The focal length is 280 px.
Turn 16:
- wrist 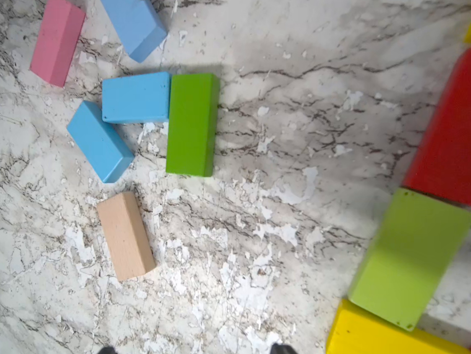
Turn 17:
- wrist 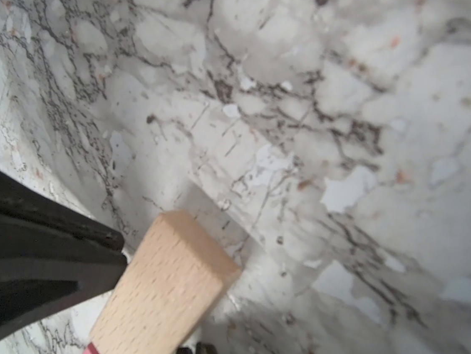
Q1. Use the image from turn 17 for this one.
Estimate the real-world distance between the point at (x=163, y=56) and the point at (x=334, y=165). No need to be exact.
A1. 0.07 m

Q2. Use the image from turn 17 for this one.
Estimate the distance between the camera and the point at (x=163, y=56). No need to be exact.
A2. 0.10 m

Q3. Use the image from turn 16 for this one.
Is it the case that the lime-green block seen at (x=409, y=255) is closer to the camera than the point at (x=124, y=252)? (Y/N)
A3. Y

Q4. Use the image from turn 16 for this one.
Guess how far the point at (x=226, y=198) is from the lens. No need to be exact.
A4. 0.19 m

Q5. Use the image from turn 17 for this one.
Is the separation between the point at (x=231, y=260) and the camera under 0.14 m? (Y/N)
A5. Y

